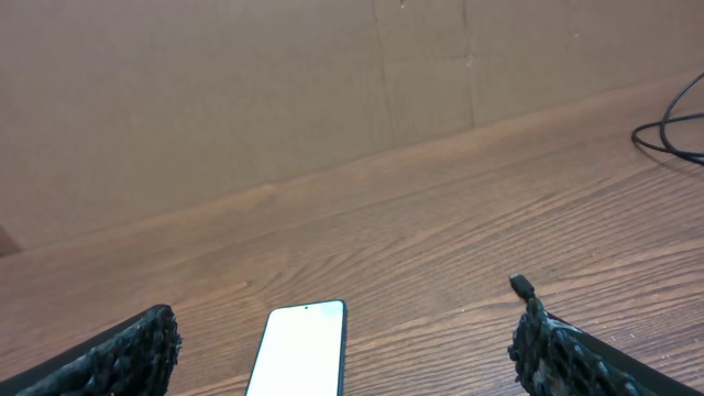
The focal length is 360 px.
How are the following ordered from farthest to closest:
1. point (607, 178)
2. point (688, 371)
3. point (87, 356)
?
point (607, 178), point (688, 371), point (87, 356)

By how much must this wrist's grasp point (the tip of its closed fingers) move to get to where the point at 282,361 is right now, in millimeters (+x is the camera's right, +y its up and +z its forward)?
(-57, -100, 197)

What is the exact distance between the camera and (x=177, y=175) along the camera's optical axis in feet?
1.917

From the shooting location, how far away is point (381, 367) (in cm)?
27.5

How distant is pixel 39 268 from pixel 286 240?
40.7 centimetres

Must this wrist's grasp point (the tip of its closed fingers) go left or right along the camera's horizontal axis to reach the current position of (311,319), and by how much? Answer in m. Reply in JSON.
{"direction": "left", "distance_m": 0.036}

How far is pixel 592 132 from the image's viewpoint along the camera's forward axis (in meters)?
0.530

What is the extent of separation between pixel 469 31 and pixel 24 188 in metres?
0.741

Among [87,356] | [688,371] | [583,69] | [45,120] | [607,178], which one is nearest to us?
[87,356]

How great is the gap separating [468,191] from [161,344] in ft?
1.401

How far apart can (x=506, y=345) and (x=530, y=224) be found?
0.159 m

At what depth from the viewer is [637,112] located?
55.5 cm

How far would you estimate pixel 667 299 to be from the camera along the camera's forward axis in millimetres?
272

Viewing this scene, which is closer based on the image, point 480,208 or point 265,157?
point 480,208

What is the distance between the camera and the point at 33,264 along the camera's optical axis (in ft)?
1.825

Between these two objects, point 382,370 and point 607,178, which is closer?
point 382,370

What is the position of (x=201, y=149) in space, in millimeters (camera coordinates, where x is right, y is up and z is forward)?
(-242, 80, 573)

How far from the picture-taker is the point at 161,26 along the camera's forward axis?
1.601ft

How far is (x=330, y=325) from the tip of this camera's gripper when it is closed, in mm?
231

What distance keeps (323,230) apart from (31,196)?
482 millimetres

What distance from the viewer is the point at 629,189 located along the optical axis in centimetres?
39.6

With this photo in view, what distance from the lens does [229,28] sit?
1.657 feet

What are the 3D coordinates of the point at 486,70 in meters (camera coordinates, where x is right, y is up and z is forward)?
(0.227, 0.217, 0.604)

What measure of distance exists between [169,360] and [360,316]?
0.246 meters

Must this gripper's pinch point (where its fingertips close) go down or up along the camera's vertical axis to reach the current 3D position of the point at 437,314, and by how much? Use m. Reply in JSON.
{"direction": "down", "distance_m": 0.066}

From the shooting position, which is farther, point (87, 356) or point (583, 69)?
point (583, 69)

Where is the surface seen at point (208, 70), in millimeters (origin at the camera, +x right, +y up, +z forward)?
(-213, 189, 525)
